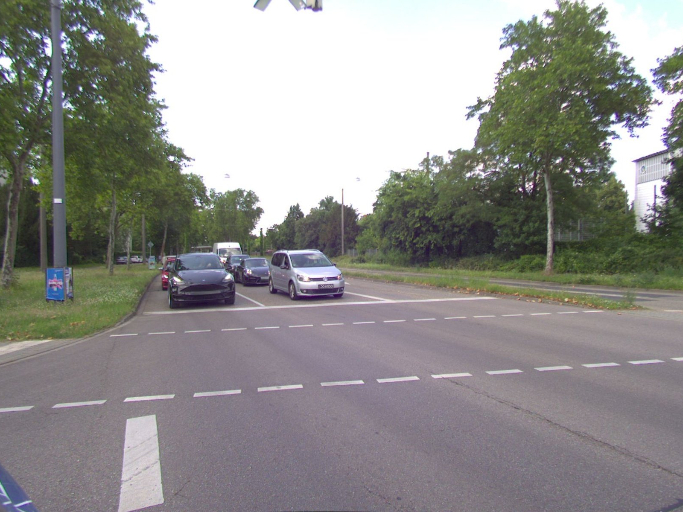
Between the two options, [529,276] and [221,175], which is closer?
[529,276]

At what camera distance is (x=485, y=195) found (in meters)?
31.4

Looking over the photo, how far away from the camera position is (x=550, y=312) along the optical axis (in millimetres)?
10195

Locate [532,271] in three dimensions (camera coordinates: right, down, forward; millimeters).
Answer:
(12341, 941, 28052)

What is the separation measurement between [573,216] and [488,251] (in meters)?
6.86

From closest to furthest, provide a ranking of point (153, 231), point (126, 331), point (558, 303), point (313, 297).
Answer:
1. point (126, 331)
2. point (558, 303)
3. point (313, 297)
4. point (153, 231)

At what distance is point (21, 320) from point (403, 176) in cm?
3188

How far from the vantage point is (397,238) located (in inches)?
1422

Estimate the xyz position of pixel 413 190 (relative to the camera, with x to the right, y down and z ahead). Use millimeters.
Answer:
(6179, -5425, 36618)

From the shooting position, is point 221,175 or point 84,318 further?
point 221,175

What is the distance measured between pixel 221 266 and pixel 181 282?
5.47 ft

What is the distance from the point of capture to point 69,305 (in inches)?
464

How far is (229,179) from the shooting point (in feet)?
116

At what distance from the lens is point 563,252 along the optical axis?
102 ft

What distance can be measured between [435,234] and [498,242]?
5.26 metres

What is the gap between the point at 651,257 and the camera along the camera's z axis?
24.0m

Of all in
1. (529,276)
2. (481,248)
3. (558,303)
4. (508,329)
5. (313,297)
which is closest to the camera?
(508,329)

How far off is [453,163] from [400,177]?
25.8 feet

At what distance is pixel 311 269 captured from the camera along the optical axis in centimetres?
1376

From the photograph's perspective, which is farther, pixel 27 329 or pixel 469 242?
pixel 469 242

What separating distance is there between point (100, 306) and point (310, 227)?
6900 centimetres

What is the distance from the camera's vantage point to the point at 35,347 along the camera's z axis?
7.41 meters

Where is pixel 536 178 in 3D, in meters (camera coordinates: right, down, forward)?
(14.66, -5.70, 32.51)
